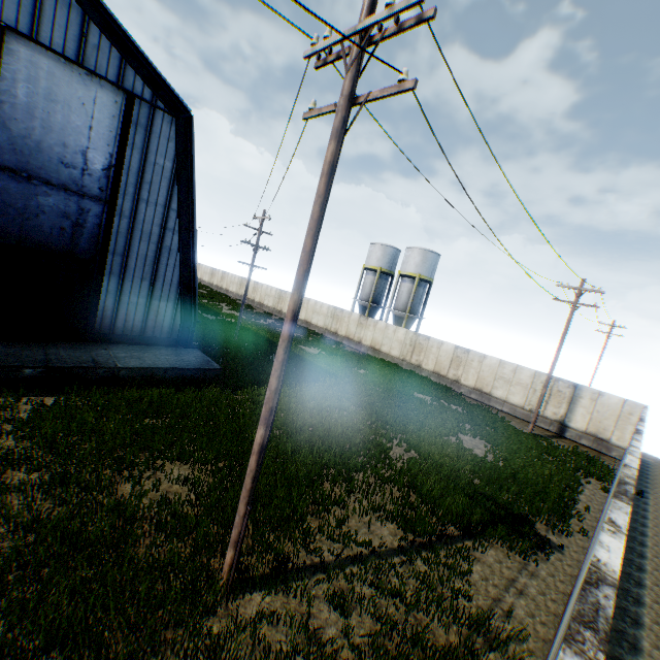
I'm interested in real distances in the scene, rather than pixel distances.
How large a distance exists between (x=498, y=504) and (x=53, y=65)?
21.7 metres

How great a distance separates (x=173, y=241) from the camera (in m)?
16.1

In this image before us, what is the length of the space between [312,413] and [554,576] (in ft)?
29.8

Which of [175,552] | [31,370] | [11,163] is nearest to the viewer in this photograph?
[175,552]

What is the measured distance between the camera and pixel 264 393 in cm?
1481

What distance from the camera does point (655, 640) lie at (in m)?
7.36

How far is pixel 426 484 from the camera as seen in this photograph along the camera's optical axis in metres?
11.1

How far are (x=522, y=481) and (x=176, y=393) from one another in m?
14.4

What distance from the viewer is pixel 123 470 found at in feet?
26.6

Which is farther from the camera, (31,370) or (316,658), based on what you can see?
(31,370)

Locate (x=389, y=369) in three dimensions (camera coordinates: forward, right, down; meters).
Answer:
(27.66, 4.97, 3.33)

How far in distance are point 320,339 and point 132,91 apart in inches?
942

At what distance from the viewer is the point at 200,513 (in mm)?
7324

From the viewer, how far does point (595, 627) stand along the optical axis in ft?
7.95

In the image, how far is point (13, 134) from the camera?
11648 millimetres

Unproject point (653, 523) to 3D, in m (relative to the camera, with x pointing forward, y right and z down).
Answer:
(13.12, 12.86, 7.69)

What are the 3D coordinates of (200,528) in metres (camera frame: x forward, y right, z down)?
(6.93, -2.72, 4.17)

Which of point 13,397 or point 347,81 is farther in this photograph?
point 13,397

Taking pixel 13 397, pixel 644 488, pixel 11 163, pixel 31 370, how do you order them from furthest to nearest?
1. pixel 644 488
2. pixel 11 163
3. pixel 31 370
4. pixel 13 397

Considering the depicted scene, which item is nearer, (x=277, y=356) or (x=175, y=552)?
(x=277, y=356)

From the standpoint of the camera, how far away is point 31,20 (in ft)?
36.8

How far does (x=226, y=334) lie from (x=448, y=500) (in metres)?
19.5

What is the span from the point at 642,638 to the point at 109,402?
1525cm
